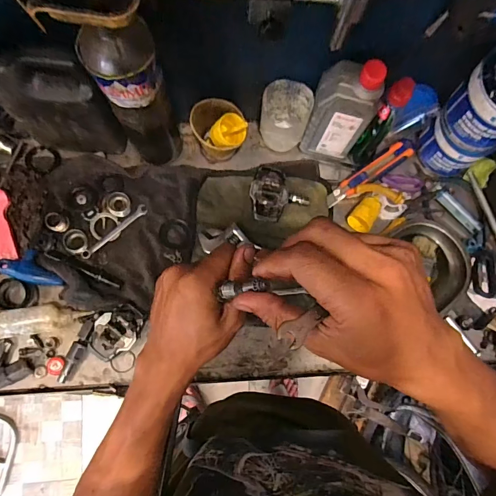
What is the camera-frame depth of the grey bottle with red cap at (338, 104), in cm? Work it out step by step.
Edge pixels: (370, 59), (334, 161)
True size across the line of sight ≈ 15.5 cm
Size in the image = √((370 - 334)² + (161 - 59)²) = 108 px
Focal length ≈ 370 px
Depth = focal length × true size / size in the image = 370 × 15.5 / 108 = 53.1 cm
